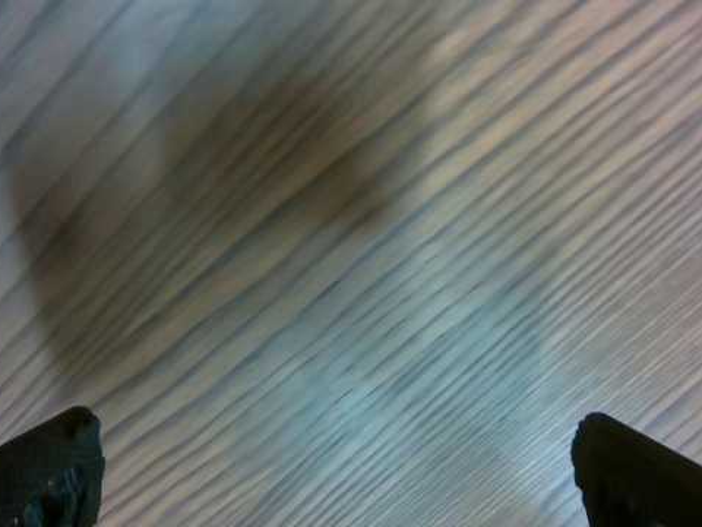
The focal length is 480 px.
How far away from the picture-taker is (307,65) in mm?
115

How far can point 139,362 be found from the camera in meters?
0.133

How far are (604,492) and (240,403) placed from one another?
0.099 m

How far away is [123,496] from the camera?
0.147m

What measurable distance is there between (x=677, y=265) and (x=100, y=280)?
0.596 ft

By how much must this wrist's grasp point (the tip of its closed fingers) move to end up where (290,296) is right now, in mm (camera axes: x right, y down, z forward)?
(-17, -25, 41)

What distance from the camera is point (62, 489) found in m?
0.081

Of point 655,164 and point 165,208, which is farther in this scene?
point 655,164

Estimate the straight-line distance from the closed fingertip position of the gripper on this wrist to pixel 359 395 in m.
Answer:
0.058

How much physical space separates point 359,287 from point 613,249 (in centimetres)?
8.5

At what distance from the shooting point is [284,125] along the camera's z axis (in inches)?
4.68

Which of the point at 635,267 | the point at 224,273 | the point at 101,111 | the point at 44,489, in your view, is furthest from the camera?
the point at 635,267

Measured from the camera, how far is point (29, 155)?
109 mm

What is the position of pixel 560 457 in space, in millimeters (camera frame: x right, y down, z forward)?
(81, 75, 183)

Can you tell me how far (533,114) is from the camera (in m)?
0.131

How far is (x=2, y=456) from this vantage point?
0.070 m

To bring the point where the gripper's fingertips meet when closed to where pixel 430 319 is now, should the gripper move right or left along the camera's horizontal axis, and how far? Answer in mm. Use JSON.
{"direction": "right", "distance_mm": 26}

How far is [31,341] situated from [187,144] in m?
0.068

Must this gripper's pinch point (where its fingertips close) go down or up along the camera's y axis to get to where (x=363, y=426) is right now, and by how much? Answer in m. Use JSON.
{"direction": "down", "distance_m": 0.020}

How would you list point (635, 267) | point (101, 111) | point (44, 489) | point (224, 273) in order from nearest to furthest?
point (44, 489), point (101, 111), point (224, 273), point (635, 267)

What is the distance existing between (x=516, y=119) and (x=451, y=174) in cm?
2.3

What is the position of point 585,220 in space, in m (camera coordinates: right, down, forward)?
(0.073, -0.013, 0.147)

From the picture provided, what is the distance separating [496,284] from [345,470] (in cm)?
8.1

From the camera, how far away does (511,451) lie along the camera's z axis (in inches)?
6.94

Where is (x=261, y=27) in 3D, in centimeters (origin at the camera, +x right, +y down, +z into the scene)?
(-2.1, -5.5, 11.0)

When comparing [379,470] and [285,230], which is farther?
[379,470]

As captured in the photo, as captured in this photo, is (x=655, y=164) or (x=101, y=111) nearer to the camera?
(x=101, y=111)
